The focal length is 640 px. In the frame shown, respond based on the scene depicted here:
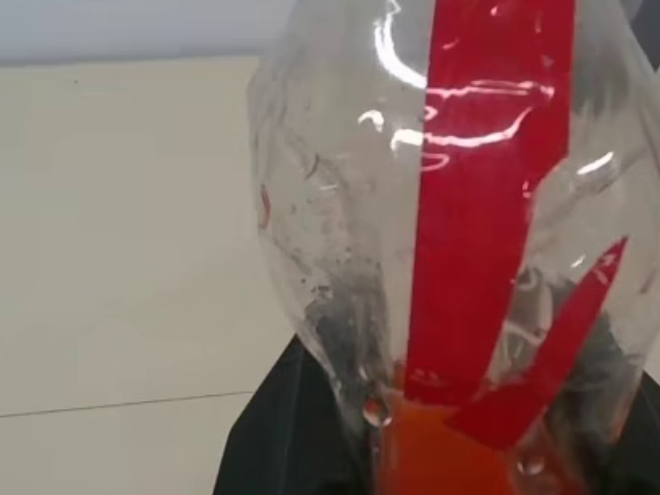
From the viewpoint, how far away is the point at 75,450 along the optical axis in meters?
0.213

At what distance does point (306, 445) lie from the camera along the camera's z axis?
6.5cm

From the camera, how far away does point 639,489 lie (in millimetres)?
62

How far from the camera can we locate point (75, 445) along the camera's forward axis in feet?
0.704

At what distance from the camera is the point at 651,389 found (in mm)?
73

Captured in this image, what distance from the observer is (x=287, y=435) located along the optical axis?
0.218 feet

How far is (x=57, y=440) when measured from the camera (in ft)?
0.712
